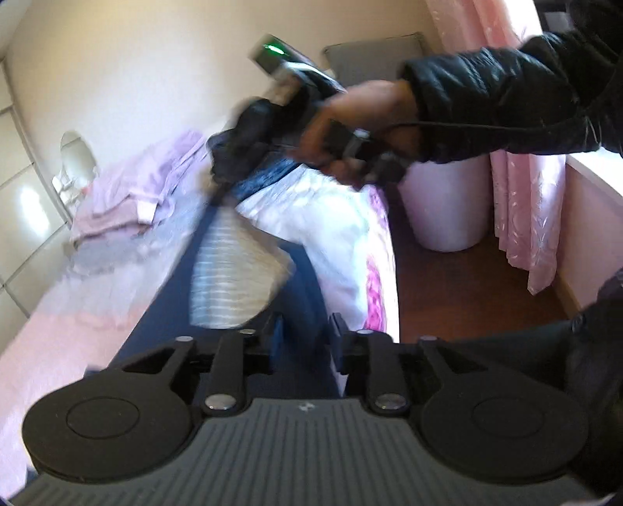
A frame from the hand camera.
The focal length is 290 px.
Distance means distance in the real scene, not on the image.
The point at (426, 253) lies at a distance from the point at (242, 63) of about 114.7 cm.
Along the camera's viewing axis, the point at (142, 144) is 134.1 cm out.
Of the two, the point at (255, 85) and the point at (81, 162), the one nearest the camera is the point at (255, 85).
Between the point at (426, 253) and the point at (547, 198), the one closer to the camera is the point at (547, 198).
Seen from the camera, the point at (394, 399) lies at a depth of 6.0 cm.
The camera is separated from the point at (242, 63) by 102.7 cm.
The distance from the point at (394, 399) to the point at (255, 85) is 129.4 cm.
